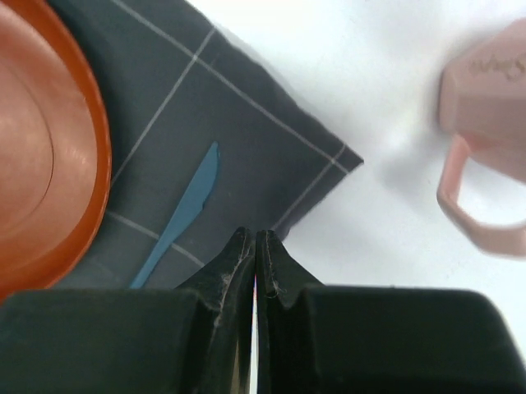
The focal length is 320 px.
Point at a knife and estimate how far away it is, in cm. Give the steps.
Position in the image: (200, 188)
Opposite edges: (172, 214), (190, 224)
Apparent size = √((190 − 172)² + (224 − 214)²) = 21 px
True size ≈ 1.2 cm
Distance from the camera = focal length × true size / apparent size = 320 × 1.2 / 21 = 18.3 cm
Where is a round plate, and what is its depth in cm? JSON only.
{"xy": [55, 151], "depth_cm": 16.4}
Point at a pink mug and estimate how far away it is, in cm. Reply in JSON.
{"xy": [482, 90], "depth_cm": 14.2}
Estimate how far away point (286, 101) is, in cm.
16.6
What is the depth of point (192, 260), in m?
0.196
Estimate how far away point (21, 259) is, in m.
0.179
